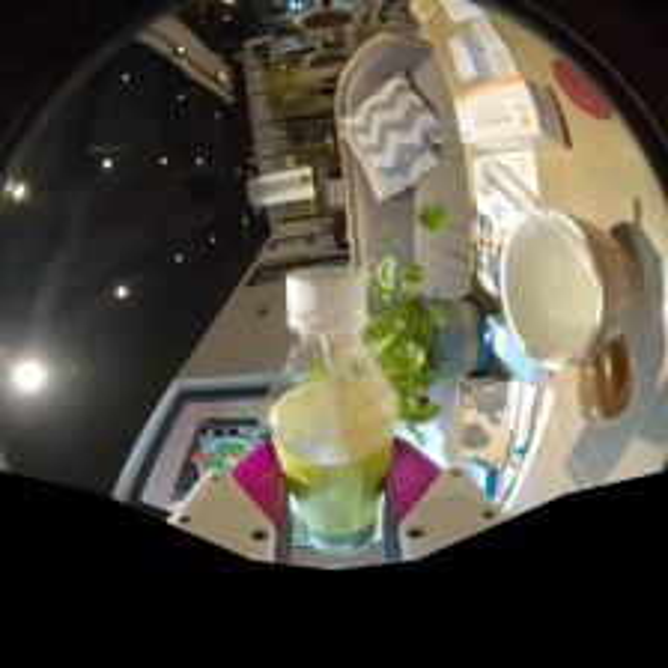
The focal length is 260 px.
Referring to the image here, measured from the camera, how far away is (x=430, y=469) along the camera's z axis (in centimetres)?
9.8

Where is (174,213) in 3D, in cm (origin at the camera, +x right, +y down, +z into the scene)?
(-206.5, -152.9, 259.5)

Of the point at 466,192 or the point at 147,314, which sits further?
the point at 147,314

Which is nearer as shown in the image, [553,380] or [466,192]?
[553,380]

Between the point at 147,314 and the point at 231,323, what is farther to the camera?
the point at 231,323

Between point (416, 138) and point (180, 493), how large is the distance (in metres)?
2.06

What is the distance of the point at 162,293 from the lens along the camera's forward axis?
2356 millimetres

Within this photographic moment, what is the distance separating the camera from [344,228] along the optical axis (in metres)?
3.80

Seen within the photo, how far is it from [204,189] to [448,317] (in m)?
4.38

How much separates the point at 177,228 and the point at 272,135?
359.1 centimetres

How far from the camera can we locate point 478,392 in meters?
0.36

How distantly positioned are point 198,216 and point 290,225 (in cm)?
277.1

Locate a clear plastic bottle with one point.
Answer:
(332, 418)

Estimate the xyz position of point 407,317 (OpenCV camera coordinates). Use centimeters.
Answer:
(10.0, -2.1, 35.6)

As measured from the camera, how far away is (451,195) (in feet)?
2.54

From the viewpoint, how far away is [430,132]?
698 millimetres

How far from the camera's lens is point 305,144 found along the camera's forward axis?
457.2 cm

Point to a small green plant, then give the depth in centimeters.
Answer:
[404,323], 35.0 centimeters

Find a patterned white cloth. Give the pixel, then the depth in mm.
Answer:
(398, 129), 752 mm

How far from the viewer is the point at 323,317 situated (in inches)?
3.30
